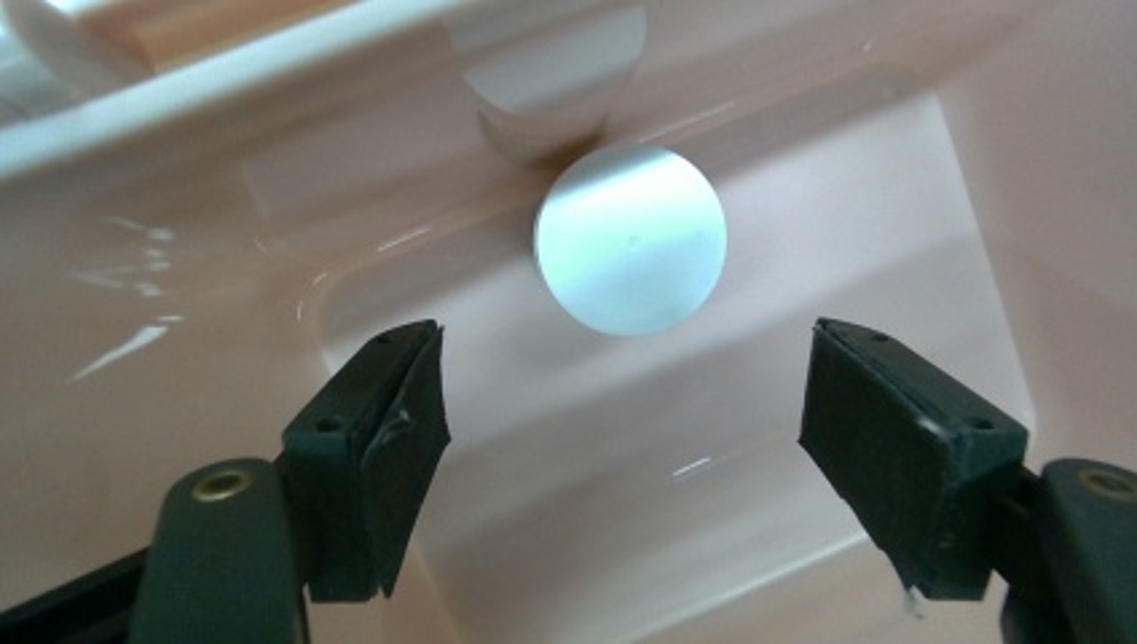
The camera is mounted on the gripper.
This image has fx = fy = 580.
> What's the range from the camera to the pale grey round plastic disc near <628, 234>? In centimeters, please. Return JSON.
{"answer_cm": 11.9}
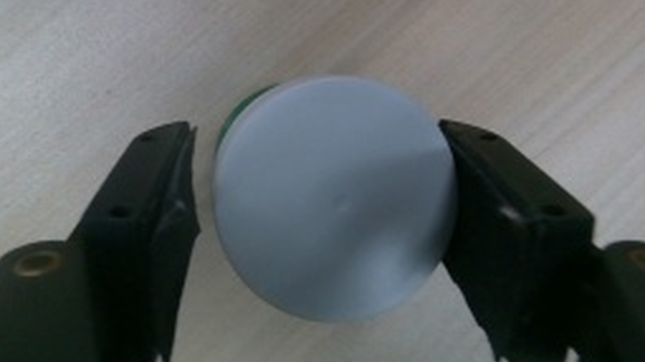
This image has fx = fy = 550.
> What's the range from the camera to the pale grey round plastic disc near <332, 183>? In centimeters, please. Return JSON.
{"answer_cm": 8.8}
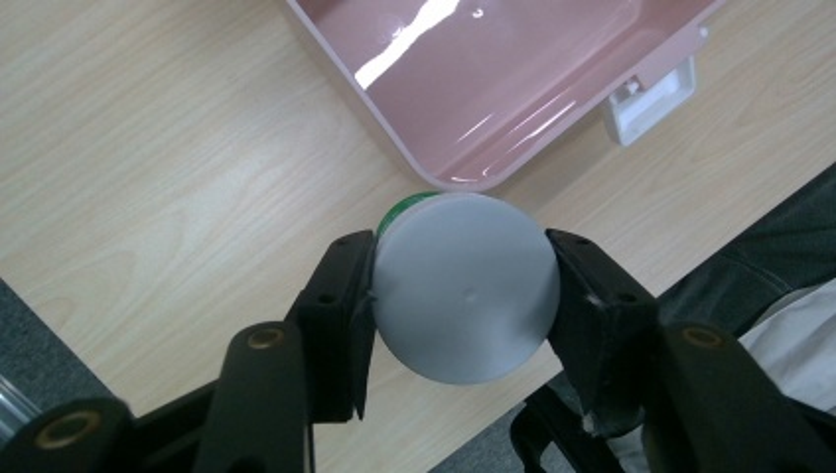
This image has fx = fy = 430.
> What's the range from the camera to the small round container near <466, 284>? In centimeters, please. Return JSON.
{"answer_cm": 9.0}
